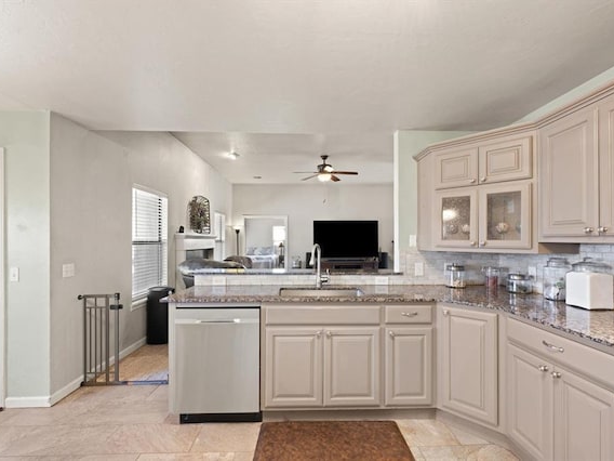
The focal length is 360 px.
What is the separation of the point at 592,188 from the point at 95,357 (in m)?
4.07

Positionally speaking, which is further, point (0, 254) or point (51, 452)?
point (0, 254)

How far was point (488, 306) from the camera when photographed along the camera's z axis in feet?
7.73

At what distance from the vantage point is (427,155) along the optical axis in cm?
314

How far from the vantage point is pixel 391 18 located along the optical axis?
1713mm

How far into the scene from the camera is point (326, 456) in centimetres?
208

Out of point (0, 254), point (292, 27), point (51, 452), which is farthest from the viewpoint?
point (0, 254)

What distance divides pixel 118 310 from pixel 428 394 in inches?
115

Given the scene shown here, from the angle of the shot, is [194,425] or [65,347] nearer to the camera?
[194,425]

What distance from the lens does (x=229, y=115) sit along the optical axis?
3018 mm

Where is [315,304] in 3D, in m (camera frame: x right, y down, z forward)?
(0.06, 0.54, 2.65)

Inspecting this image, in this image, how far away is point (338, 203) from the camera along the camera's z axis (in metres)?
8.79

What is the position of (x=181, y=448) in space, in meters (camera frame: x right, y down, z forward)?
(-0.81, 1.41, 2.36)

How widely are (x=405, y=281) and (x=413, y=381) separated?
3.20 feet

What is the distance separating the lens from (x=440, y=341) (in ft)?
8.56

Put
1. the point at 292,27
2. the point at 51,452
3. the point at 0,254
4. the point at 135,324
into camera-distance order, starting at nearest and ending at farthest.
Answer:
the point at 292,27 → the point at 51,452 → the point at 0,254 → the point at 135,324

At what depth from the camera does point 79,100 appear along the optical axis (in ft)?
8.92

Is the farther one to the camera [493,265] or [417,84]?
[493,265]

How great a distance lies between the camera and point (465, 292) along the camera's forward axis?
2885mm

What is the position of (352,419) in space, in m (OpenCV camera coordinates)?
(0.34, 1.40, 2.68)

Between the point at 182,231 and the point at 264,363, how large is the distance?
3.20 metres

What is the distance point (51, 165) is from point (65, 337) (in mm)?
1443

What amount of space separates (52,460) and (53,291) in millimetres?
1275
